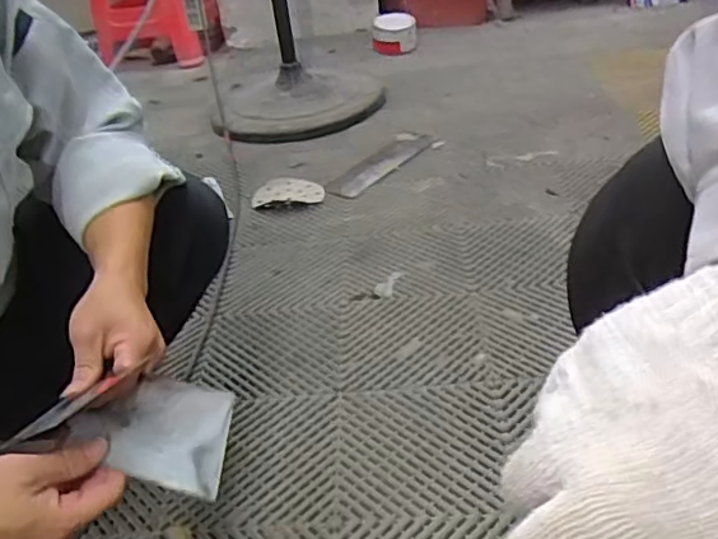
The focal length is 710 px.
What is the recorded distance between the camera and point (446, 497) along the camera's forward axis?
768 millimetres

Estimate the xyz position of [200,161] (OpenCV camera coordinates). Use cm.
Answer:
(-33.4, -22.8, 148.0)

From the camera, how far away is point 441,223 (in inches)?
47.83

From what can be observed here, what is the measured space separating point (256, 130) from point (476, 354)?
2.664 ft

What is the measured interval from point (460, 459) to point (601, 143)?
0.77m

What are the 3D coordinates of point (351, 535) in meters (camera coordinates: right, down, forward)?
(-0.007, 0.275, 0.734)

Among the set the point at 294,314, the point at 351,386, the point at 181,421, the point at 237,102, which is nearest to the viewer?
the point at 181,421

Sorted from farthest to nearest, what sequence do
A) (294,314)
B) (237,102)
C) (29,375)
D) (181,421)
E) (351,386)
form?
(237,102) → (294,314) → (351,386) → (29,375) → (181,421)

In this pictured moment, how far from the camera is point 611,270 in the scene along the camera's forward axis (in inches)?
14.87

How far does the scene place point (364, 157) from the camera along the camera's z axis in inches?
55.40

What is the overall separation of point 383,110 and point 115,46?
880mm

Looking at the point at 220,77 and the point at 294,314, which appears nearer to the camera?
the point at 294,314

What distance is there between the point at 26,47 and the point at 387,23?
136.2 cm

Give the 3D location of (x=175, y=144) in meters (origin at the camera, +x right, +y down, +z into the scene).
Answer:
(-0.390, -0.264, 1.486)

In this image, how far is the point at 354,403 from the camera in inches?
34.99

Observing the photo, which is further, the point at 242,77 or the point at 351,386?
the point at 242,77

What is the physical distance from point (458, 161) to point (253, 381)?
0.66 meters

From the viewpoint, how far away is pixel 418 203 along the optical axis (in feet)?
4.21

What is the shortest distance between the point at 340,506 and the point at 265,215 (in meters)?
0.62

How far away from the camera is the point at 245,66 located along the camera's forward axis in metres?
1.86

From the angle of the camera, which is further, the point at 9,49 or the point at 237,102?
the point at 237,102

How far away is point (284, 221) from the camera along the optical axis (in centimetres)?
124.9

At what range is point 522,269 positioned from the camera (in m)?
1.07
